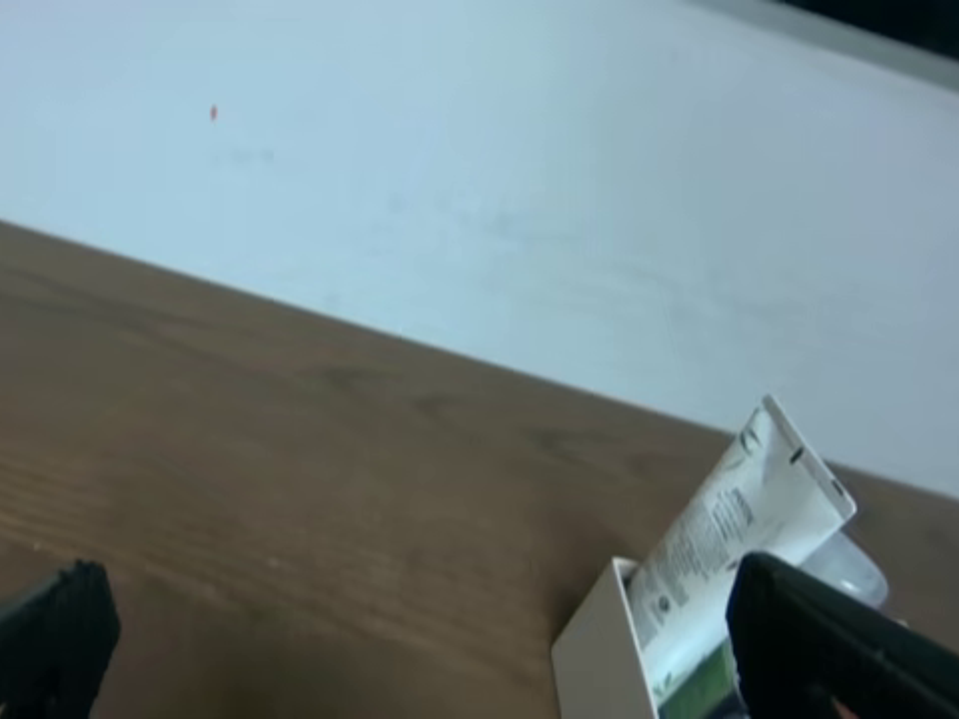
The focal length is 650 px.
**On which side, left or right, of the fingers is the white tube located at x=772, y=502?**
right

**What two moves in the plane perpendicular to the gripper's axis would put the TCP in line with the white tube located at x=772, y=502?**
right by 0.164 m and down by 0.111 m

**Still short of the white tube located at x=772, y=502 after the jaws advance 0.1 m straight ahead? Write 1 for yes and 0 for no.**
1

